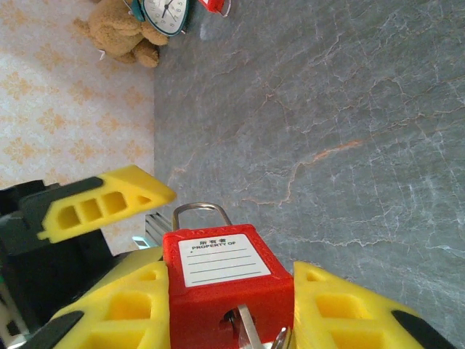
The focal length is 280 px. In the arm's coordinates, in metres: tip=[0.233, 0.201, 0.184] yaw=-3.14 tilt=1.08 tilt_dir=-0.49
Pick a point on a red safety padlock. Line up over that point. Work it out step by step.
Red safety padlock: pixel (223, 268)
Going straight down, the gripper lands at: (460, 223)
Error right in the image ~ 0.003 m
Error up in the image ~ 0.005 m, ignoring height (the point only appears below the landing spot because of the viewpoint)
Image right, in the arm's axes = (cos(yaw), sin(yaw)) = (cos(-3.14), sin(-3.14)) = (-1.000, -0.002)
Image up, in the arm's axes = (-sin(yaw), cos(yaw)) = (0.002, -1.000)
Move = error right * image right + error up * image up = 0.003 * (-1.000, -0.002) + 0.005 * (0.002, -1.000) = (-0.003, -0.005) m
Goal = tip + move = (0.233, 0.201) + (-0.003, -0.005) = (0.230, 0.196) m
Length of the move = sqrt((-0.003)**2 + (-0.005)**2) = 0.006 m
Lined up to begin with (within 0.02 m)? 0.006 < 0.02, so yes
